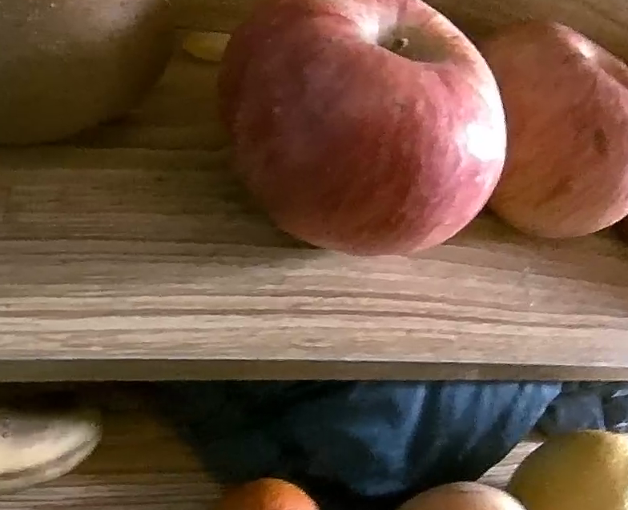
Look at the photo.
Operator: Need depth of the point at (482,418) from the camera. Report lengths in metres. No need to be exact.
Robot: The point at (482,418) sits about 0.17 m away.
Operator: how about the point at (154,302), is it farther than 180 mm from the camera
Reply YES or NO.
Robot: NO
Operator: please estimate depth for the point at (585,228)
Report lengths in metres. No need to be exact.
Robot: About 0.16 m.
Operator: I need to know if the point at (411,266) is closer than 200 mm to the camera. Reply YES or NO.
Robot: YES
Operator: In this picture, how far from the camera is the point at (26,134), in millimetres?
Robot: 121 mm.
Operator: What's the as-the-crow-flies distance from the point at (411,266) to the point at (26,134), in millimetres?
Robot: Around 97 mm.
